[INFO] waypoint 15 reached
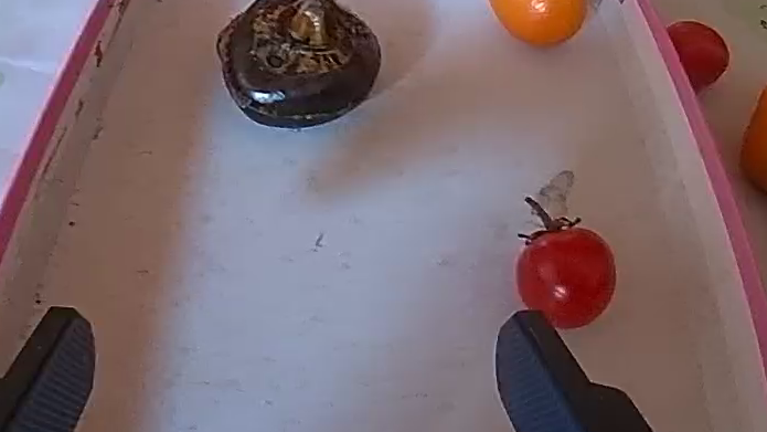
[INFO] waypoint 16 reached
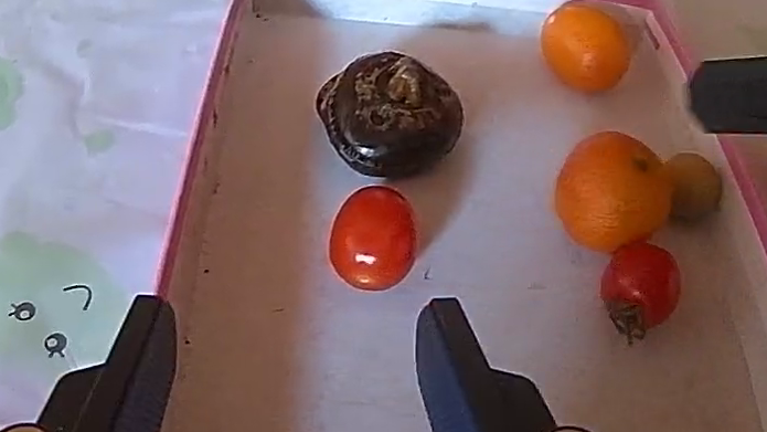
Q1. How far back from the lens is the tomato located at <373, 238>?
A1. It's about 18.4 centimetres away.

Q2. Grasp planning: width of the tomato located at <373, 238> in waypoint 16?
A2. I'd estimate 2.5 centimetres.

